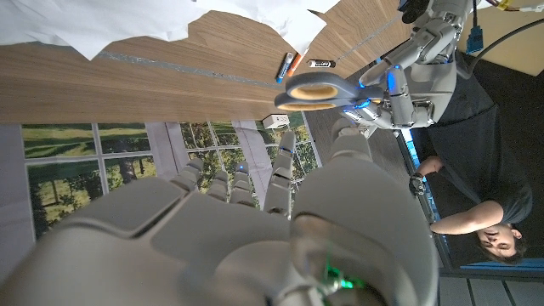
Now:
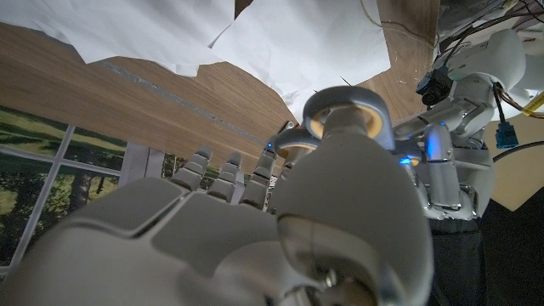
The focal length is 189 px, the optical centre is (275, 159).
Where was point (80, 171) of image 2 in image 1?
[120, 160]
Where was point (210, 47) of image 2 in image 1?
[194, 1]
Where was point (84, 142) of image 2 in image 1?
[111, 134]
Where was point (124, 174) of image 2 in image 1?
[155, 152]
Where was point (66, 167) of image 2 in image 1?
[109, 160]
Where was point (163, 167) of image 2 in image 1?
[183, 136]
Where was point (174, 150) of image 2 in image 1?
[187, 118]
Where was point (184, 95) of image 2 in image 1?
[180, 61]
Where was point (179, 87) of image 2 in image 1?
[174, 53]
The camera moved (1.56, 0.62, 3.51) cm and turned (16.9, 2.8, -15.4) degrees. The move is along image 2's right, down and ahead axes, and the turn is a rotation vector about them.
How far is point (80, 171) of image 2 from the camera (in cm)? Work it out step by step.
Match in image 1: (120, 160)
Lens distortion: small
Corrected for the turn = (120, 160) rotated by (-16.9, -2.8, 15.4) degrees = (100, 172)
Shift in x = 100 - 80 = 20 px
Pixels from centre = 100 - 275 = -175 px
Depth = (focal length · move right - pixels from centre · move ahead) / shift = (189 · 1.56 - (-175) · 3.51) / 20 = (294.84 - (-614.25)) / 20 = 909.09 / 20 = 45.5 cm
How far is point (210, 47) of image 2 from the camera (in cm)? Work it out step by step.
Match in image 1: (194, 1)
Lens distortion: small, but non-square pixels can throw off triangulation
Depth by eye ≈ 28.3 cm
